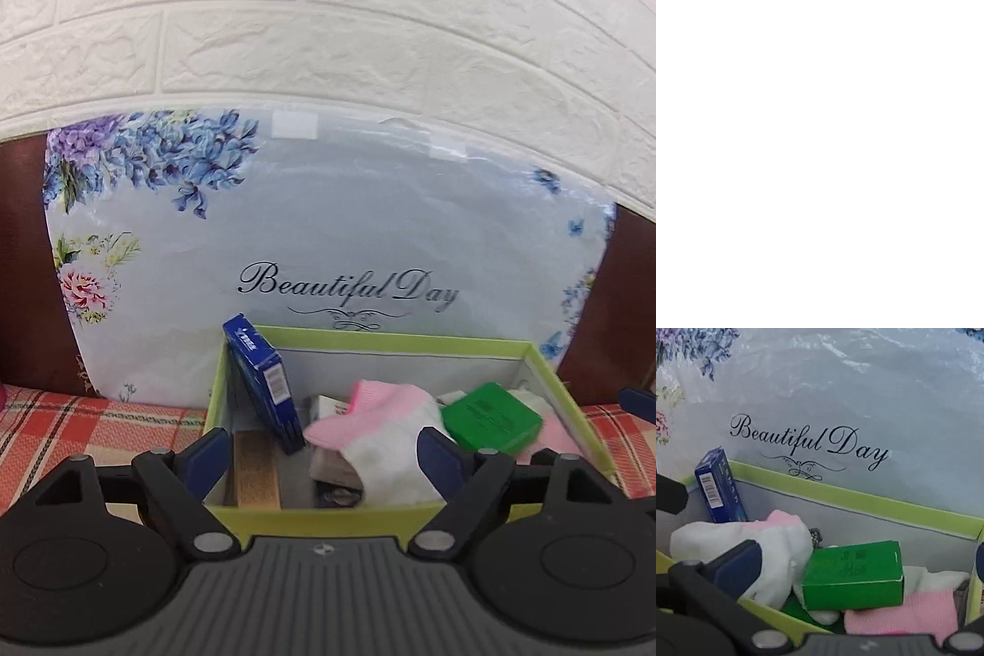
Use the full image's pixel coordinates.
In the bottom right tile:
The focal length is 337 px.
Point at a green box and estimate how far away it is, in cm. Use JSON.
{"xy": [853, 575], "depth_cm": 20.4}
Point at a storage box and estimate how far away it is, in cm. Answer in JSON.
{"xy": [897, 504], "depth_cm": 29.0}
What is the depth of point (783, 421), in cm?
31.4
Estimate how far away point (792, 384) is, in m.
0.300
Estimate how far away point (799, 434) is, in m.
0.311
